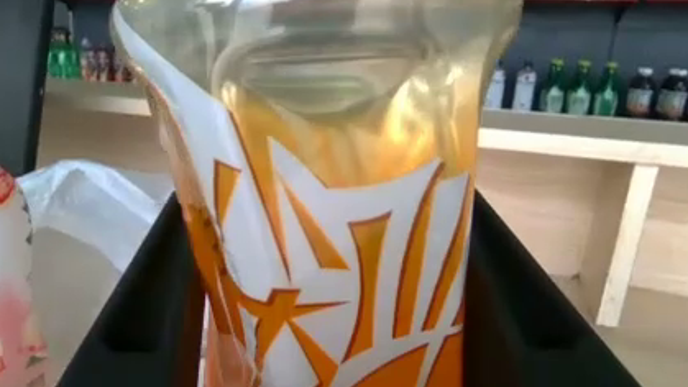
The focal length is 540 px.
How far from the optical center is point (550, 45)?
1974 millimetres

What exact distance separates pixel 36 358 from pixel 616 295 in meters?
0.475

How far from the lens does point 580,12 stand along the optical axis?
6.279ft

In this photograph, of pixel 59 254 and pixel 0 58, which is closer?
pixel 59 254

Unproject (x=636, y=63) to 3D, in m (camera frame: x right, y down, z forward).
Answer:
(0.955, -0.429, 1.910)

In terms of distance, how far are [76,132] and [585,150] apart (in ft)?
2.015

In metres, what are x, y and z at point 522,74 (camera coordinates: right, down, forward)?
(0.584, -0.393, 1.876)

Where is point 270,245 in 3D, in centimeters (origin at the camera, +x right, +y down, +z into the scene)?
(-1.2, 0.8, 8.3)

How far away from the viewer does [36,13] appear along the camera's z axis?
1.545ft

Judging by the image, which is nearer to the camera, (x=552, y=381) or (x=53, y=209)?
(x=552, y=381)

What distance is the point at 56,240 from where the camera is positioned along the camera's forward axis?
38.8 centimetres

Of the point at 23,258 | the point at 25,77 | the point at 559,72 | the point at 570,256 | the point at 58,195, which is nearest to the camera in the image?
the point at 23,258

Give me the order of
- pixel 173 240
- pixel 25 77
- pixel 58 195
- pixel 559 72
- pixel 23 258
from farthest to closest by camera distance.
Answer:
pixel 559 72, pixel 25 77, pixel 58 195, pixel 23 258, pixel 173 240

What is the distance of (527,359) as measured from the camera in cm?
7.8

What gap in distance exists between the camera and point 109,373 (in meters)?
0.069

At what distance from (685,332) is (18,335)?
54.2 centimetres

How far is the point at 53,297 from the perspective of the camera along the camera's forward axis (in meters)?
0.385

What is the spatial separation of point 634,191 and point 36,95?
21.04 inches

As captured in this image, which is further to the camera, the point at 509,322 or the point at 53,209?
the point at 53,209

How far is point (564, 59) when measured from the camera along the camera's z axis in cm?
197.5

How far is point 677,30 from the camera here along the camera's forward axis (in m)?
1.851

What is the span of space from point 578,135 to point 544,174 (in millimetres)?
94

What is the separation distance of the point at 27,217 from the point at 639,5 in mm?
1999
